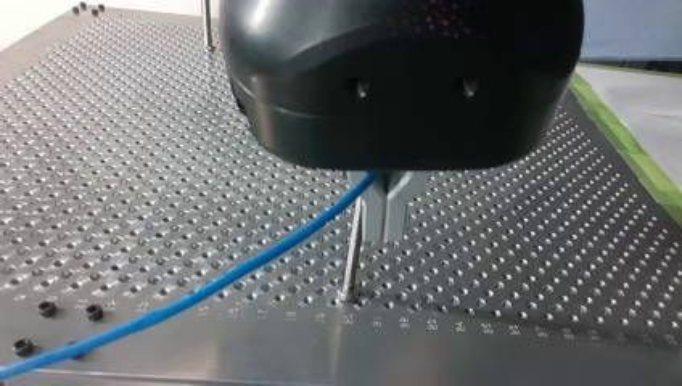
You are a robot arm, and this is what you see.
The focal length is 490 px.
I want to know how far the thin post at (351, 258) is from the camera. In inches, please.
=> 13.3 in from the camera.
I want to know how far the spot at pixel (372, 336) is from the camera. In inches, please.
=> 13.1 in from the camera.
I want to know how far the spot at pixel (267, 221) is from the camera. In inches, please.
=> 16.5 in from the camera.
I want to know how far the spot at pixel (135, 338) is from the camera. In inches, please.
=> 12.2 in from the camera.
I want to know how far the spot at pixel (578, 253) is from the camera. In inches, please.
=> 17.0 in from the camera.
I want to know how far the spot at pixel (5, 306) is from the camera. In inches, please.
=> 12.6 in from the camera.
